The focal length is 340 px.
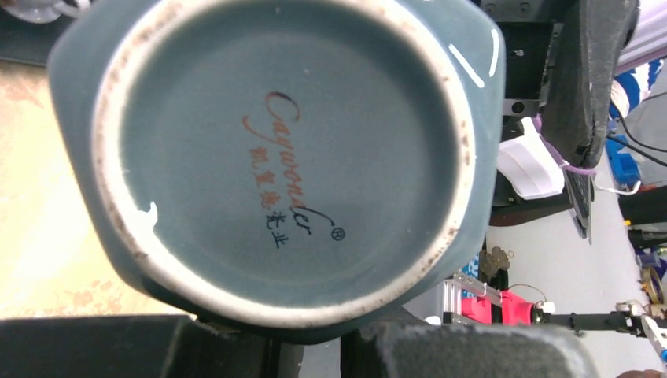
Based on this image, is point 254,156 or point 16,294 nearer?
point 254,156

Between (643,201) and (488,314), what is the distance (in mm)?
1926

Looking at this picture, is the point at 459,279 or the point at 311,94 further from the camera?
the point at 459,279

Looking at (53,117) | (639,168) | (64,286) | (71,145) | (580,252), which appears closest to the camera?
(71,145)

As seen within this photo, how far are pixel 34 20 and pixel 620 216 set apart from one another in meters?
2.812

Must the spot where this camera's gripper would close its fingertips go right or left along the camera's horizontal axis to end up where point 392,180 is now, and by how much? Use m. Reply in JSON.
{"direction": "right", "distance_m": 0.019}

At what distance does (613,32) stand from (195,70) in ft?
0.442

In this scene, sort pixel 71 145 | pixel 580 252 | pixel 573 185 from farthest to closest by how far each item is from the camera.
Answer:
1. pixel 580 252
2. pixel 573 185
3. pixel 71 145

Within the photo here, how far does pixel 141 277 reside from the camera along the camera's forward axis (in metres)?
0.063

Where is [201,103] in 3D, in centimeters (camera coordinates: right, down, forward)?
(-2.6, -1.7, 6.4)

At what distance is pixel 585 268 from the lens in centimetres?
212.0

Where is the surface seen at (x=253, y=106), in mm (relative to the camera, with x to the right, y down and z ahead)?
(-17, -17, 65)

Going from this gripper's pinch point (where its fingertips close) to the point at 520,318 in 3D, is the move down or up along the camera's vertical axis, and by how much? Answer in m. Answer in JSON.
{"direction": "down", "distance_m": 0.346}

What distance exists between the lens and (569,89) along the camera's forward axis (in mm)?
123

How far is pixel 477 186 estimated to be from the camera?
0.217 feet

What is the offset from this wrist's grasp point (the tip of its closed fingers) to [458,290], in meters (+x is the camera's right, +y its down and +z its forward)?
(0.330, 0.241, 0.761)

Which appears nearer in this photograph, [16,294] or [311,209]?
[311,209]

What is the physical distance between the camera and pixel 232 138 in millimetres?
67

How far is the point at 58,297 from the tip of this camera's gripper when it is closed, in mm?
395

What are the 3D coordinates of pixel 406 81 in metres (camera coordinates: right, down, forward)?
(0.013, -0.021, 0.063)

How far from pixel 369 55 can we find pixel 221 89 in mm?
29

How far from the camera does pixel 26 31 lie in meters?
0.420

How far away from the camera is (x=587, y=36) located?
11.8 cm

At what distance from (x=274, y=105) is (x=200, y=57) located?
16 mm

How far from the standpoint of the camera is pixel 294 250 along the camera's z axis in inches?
2.72

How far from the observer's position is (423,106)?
0.064 metres

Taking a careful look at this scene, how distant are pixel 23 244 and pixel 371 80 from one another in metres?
0.473
